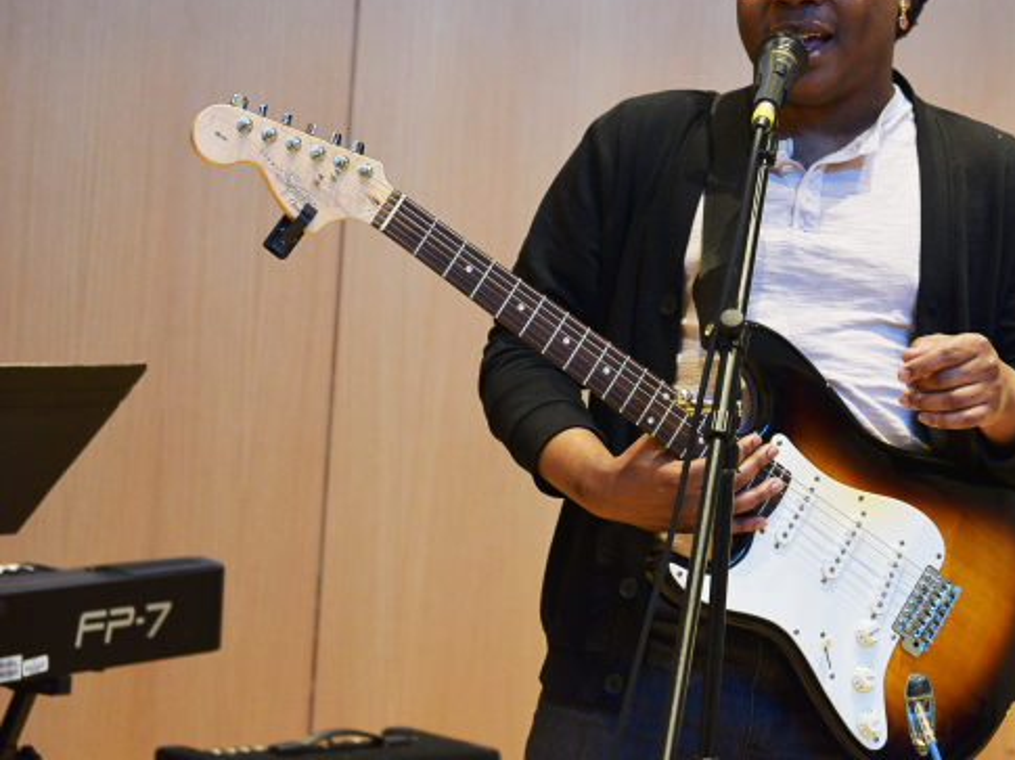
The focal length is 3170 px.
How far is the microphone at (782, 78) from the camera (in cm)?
278.3
